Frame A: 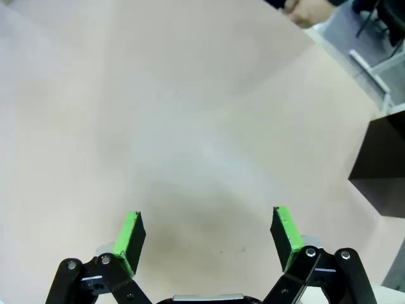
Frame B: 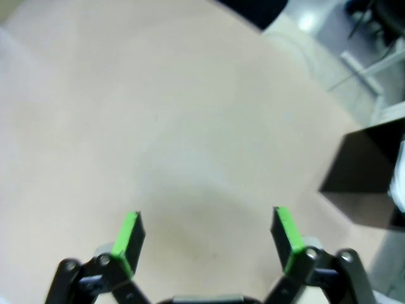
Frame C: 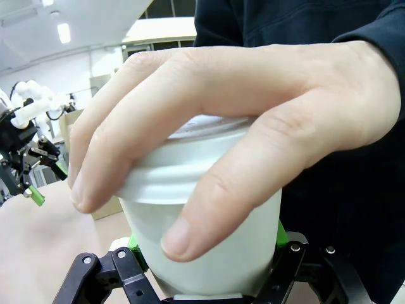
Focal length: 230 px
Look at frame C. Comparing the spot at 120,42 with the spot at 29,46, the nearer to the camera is the spot at 29,46.
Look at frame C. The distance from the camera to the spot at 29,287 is 24.8 centimeters.
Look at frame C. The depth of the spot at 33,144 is 36.6 centimeters.
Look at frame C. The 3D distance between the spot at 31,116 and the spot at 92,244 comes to 25.0 centimeters.
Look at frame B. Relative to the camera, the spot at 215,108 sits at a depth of 30.4 centimeters.
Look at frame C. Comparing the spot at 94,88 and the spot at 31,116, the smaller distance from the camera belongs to the spot at 31,116.
